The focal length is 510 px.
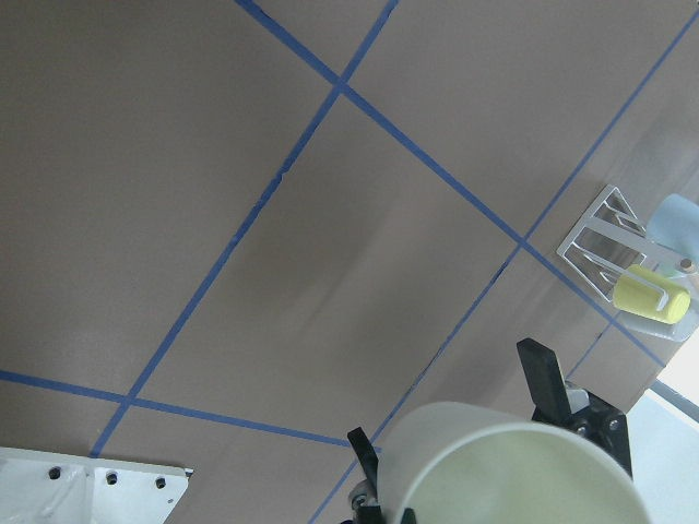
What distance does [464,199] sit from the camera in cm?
64.7

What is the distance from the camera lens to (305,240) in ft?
1.826

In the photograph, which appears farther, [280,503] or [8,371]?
[280,503]

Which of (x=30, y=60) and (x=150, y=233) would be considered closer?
(x=30, y=60)

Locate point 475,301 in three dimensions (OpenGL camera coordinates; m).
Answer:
(0.187, -0.055, -0.758)

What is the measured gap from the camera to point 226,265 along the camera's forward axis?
0.523 meters

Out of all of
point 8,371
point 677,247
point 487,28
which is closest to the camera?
point 8,371

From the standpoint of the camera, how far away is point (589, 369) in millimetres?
1052

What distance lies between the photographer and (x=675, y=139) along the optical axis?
32.11 inches

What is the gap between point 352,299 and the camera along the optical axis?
63.2 cm

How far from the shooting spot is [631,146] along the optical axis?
76.8 centimetres

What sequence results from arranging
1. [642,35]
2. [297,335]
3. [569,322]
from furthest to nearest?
[569,322] > [642,35] > [297,335]

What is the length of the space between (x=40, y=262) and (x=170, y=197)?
0.121 m

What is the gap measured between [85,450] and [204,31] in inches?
17.40

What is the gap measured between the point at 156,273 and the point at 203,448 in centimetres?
25.7

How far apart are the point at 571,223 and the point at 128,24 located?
2.157 ft

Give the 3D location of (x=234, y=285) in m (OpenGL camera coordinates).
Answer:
(-0.123, -0.022, -0.538)

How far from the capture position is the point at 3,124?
0.376m

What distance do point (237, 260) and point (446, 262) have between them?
0.292 meters

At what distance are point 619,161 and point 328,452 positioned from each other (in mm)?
620

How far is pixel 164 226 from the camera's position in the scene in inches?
18.56

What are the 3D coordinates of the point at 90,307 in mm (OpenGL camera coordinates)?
(-242, -39, -472)
